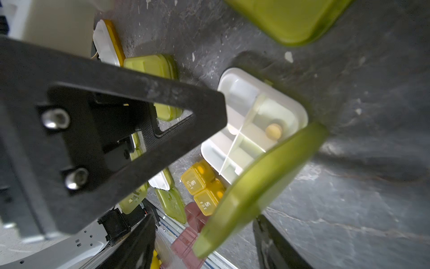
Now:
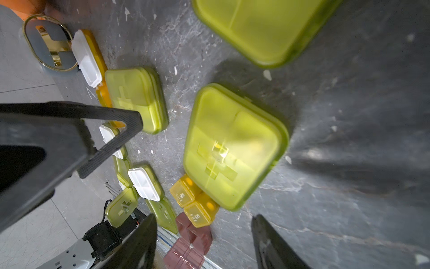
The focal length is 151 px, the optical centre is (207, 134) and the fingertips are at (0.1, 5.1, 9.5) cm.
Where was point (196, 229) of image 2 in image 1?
[206, 217]
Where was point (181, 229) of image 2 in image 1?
[189, 218]
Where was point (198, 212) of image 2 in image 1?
[209, 199]
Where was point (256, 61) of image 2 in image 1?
[279, 39]
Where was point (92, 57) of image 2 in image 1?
[112, 46]
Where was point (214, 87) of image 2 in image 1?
[234, 71]
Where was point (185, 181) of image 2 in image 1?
[197, 169]
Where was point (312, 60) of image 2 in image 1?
[338, 39]
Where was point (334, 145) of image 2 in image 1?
[358, 130]
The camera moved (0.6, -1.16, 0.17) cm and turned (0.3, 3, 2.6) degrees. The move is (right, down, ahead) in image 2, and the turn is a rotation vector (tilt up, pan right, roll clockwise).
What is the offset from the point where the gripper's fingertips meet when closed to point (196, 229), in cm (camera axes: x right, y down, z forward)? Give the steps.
Match in image 1: (206, 217)
Lens distortion: small, but non-square pixels can throw off triangulation
Depth by eye ≈ 22.1 cm
Right of the camera ≈ -1.5 cm
Down from the camera ≈ 12.9 cm
From the fingertips = (right, down, depth) - fingertips = (-1.5, 12.9, 22.1) - (0.1, 5.1, 9.5) = (-1.6, 7.8, 12.6) cm
Between the fingers? no
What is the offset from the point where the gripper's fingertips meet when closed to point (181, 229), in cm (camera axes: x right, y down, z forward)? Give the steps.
Match in image 1: (189, 218)
Lens distortion: small
Corrected for the turn = (189, 218) rotated by (-0.3, -3, -2.6) degrees = (185, 221)
Disparity in y = 221 - 229 = -8 px, too small to triangulate
Depth by eye ≈ 24.2 cm
Right of the camera ≈ -4.1 cm
Down from the camera ≈ 14.1 cm
From the fingertips = (right, down, depth) - fingertips = (-4.1, 14.1, 24.2) - (0.1, 5.1, 9.5) = (-4.2, 9.0, 14.7) cm
Between the fingers? no
